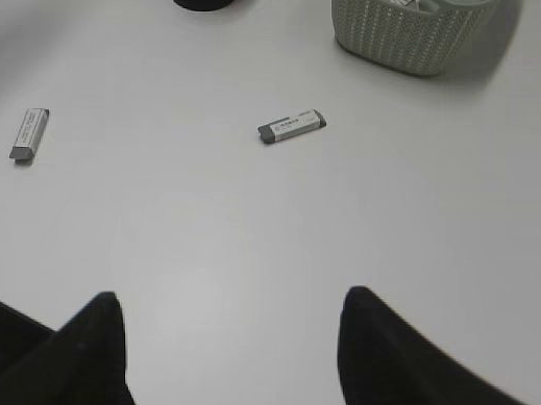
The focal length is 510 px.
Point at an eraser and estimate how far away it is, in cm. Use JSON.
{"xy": [309, 121], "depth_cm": 45.3}
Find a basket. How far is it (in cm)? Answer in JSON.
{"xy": [418, 43], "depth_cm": 46.1}
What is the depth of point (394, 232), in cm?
39.9
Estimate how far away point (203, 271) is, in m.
0.380
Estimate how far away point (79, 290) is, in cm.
37.3
